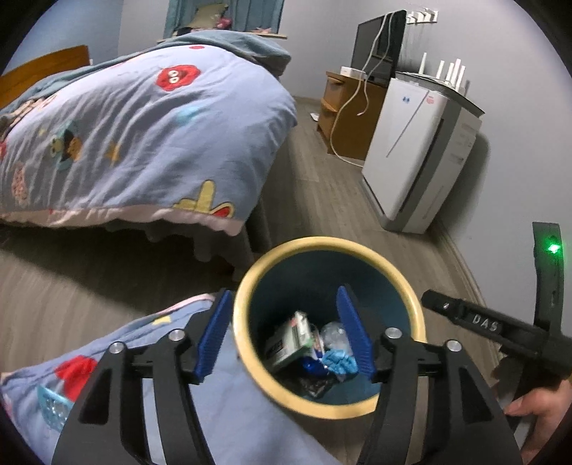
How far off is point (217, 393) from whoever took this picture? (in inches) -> About 7.4 inches
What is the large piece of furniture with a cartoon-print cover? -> It is a bed.
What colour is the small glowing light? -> Green
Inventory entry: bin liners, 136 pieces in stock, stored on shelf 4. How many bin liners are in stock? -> 136 pieces
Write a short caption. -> A gripper with two blue-padded fingers reaches toward a round container of rubbish in a bedroom.
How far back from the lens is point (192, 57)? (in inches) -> About 11.4 inches
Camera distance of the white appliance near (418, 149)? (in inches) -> About 23.3 inches
